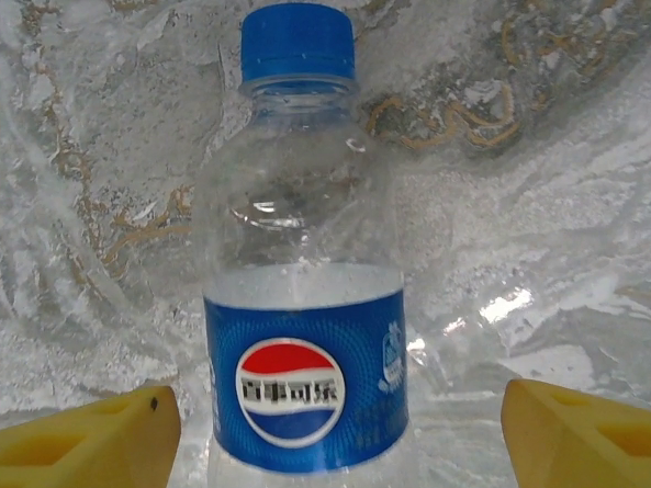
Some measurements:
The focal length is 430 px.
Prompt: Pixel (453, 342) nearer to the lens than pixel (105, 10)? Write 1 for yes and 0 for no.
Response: 0

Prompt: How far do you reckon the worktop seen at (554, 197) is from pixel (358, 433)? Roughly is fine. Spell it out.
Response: ten centimetres

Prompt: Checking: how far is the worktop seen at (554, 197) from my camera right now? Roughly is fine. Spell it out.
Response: fourteen centimetres

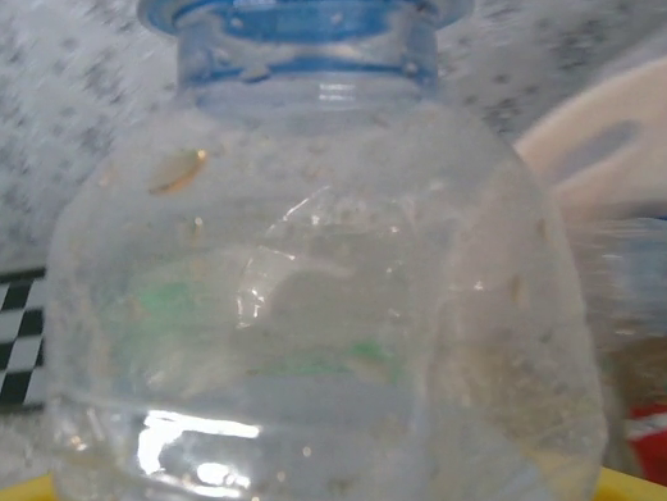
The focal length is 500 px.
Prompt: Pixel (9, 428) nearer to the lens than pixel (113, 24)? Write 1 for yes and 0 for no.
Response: 0

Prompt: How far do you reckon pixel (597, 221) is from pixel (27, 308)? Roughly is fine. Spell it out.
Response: sixty-two centimetres

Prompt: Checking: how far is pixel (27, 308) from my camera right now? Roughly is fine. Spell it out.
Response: sixty centimetres

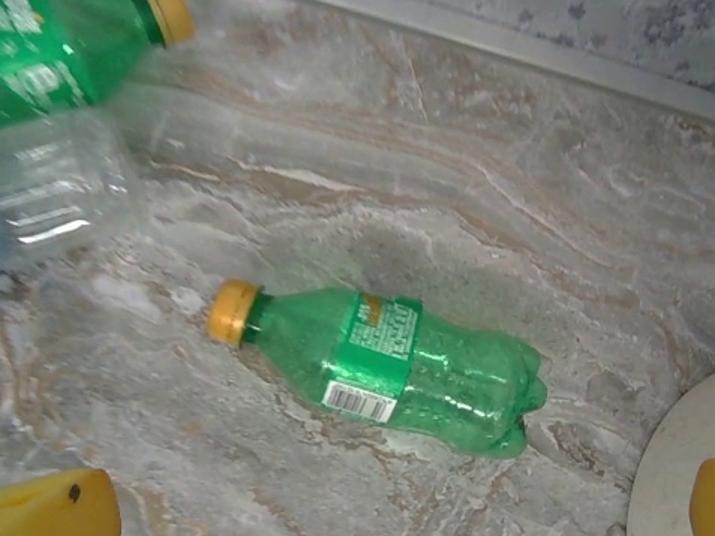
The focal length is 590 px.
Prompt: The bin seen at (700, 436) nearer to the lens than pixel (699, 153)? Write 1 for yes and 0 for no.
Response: 1

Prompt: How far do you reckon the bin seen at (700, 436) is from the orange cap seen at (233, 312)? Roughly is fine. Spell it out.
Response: twenty-four centimetres

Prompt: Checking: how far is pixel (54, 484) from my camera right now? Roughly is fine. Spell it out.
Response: nine centimetres

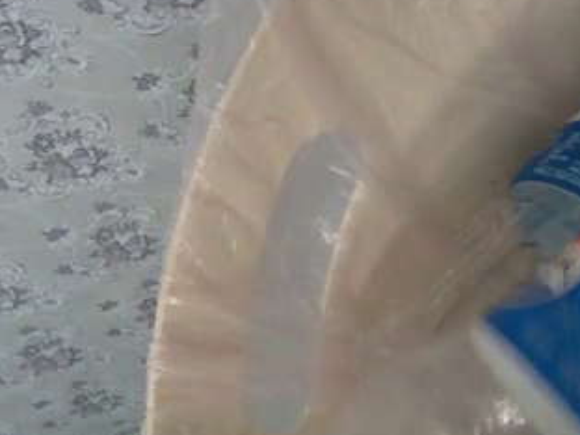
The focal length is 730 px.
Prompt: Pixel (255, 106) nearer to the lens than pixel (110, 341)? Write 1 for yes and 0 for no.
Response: 1

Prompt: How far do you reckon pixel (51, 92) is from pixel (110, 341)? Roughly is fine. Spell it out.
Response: twenty-three centimetres

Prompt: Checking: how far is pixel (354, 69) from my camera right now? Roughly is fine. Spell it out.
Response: nineteen centimetres

